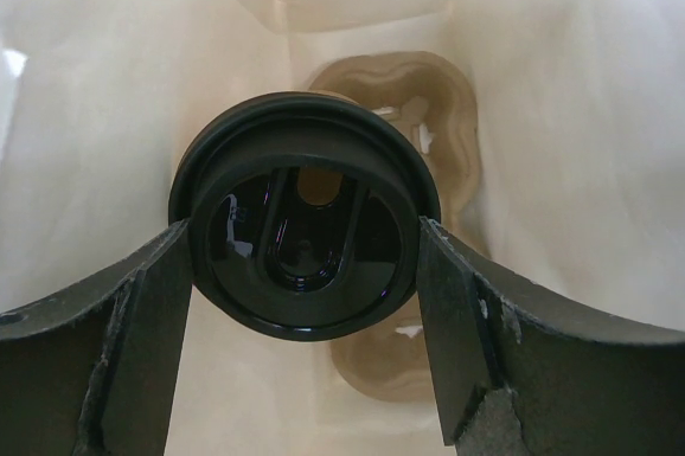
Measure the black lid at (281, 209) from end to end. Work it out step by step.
Actual size ≈ 7.7 cm
Opposite edges: (178, 173), (416, 256)
Apparent size = √((416 - 178)² + (256 - 173)²) = 252 px
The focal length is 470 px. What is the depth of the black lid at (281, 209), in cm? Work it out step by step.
Depth = focal length × actual size / apparent size = 470 × 7.7 / 252 = 14.4 cm
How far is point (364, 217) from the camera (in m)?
0.140
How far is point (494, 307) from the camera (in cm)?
8.5
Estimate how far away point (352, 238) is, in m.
0.140
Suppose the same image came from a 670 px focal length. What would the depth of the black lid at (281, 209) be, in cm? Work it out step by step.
Depth = focal length × actual size / apparent size = 670 × 7.7 / 252 = 20.5 cm
